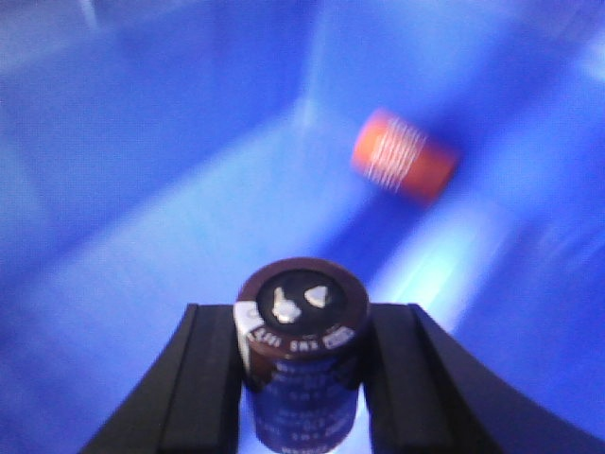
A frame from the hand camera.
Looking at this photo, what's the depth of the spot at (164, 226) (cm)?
32.6 cm
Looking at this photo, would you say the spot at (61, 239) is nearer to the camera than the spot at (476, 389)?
no
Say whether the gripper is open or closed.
Closed around an object.
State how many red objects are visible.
One.
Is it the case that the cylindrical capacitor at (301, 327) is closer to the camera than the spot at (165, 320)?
yes
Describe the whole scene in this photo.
Two dark gripper fingers at the bottom of the photo hold a small, dark cylindrical object with a shiny rounded top and a pale band. Behind it is a blurry, smooth blue surface that looks like the inside of a bin or tray. A small out-of-focus red object lies further back, toward the upper right.
